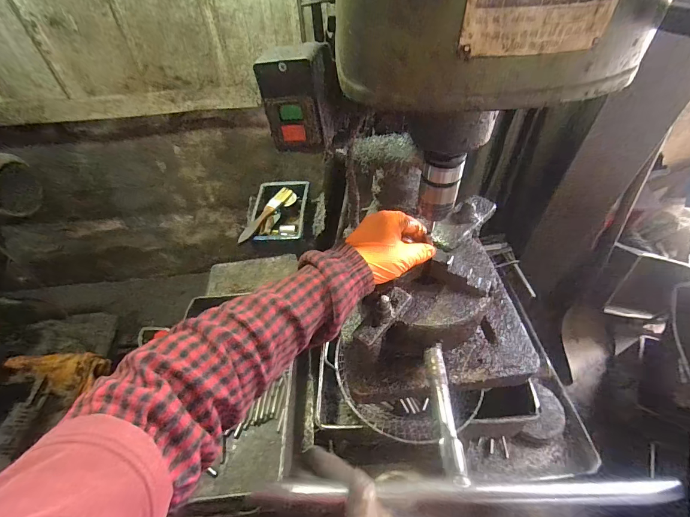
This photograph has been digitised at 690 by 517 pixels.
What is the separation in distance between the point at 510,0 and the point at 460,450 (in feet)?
1.320

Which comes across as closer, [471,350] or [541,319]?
[471,350]

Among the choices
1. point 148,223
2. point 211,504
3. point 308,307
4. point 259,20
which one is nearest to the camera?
point 308,307

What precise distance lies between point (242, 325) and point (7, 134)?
1345 millimetres

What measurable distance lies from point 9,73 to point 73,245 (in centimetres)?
74.8

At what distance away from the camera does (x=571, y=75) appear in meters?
0.224

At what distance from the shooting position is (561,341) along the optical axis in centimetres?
142.8

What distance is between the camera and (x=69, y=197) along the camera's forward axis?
1410mm

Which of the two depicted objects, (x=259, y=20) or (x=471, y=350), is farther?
(x=259, y=20)

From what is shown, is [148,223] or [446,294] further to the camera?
[148,223]

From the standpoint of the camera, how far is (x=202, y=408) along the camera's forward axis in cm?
28.2

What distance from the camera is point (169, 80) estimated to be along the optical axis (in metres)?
1.099

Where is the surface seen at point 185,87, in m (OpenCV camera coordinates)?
(-0.510, -0.549, 1.123)

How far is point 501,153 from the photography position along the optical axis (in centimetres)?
126.8

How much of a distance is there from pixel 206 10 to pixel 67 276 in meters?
1.421

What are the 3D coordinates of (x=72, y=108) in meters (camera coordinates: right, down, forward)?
(-0.883, -0.489, 1.140)

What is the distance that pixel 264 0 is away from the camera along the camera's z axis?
0.977m

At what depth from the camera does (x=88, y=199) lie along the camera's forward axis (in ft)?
4.781

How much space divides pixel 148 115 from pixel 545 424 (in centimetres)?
151.1

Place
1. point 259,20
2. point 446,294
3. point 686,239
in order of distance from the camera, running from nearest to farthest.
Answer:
point 446,294, point 259,20, point 686,239

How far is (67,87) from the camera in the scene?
3.559 ft

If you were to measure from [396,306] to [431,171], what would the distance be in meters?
0.172

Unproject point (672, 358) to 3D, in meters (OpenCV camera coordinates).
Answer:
(1.128, 0.343, 1.208)
